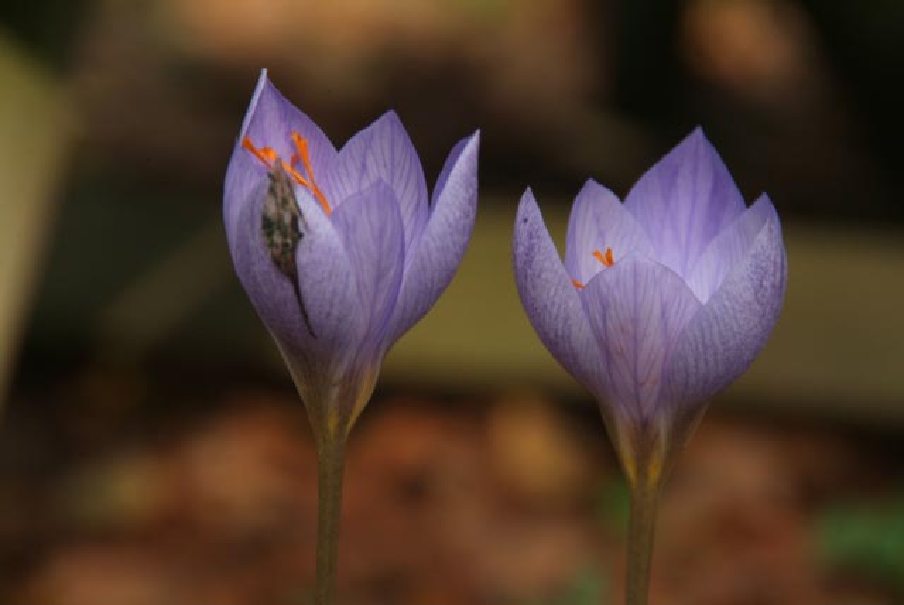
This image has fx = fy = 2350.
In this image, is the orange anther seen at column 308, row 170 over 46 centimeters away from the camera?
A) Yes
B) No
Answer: B) No
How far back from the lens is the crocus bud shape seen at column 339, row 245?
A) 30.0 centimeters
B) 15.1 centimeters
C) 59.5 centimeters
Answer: A) 30.0 centimeters
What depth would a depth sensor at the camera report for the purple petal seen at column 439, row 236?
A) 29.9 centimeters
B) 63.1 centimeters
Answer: A) 29.9 centimeters
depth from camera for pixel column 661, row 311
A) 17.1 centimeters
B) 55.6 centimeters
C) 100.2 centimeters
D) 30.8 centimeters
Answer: D) 30.8 centimeters
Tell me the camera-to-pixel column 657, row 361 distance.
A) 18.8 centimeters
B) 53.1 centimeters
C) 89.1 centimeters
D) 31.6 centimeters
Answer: D) 31.6 centimeters
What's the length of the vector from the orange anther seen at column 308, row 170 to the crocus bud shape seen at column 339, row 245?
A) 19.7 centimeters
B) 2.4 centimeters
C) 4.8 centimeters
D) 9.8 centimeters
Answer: B) 2.4 centimeters
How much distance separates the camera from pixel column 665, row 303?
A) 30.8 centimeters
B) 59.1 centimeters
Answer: A) 30.8 centimeters
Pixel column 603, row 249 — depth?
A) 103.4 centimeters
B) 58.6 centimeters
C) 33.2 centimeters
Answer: C) 33.2 centimeters
